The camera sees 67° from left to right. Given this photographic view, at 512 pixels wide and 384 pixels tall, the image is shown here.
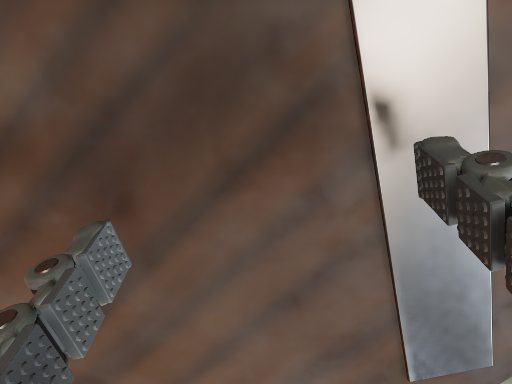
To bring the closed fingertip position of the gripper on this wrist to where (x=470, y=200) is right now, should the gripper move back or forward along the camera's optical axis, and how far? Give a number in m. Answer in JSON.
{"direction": "back", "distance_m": 0.044}

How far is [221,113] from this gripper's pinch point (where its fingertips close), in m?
0.04

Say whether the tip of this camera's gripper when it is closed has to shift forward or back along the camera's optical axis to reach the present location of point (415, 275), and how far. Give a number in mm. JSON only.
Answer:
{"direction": "forward", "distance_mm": 48}

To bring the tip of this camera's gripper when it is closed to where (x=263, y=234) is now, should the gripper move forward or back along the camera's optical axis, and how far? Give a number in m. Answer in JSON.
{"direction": "forward", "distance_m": 0.040}

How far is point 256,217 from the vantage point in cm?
18.6

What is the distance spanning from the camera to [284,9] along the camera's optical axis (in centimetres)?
14.6

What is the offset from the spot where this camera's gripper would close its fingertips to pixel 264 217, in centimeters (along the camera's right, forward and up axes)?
(0.2, 3.6, -0.6)

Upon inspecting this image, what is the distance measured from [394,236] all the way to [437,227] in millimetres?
20

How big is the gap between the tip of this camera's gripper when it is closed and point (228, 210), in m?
0.04

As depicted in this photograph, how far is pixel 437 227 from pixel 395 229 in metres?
0.02

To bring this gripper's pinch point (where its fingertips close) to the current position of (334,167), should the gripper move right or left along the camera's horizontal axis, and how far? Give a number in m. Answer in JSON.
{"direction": "right", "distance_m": 0.033}

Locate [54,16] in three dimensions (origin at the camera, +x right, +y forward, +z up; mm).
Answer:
(-76, 147, 66)

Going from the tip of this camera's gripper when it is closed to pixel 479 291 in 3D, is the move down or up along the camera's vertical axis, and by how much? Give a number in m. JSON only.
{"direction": "down", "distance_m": 0.046}

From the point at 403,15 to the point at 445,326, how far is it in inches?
6.42

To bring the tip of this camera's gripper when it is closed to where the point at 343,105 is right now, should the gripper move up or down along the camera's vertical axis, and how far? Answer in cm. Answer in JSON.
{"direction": "up", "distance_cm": 4.2}

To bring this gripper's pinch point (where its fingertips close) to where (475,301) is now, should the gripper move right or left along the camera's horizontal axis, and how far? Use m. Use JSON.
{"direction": "right", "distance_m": 0.114}

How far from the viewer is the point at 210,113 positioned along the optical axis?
16.3 centimetres

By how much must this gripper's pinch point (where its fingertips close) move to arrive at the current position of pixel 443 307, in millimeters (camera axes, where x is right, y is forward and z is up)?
(98, 58, -56)

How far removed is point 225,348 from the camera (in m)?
0.22

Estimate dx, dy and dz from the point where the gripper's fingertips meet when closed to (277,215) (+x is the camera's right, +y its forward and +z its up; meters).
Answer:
(0.008, 0.036, -0.005)
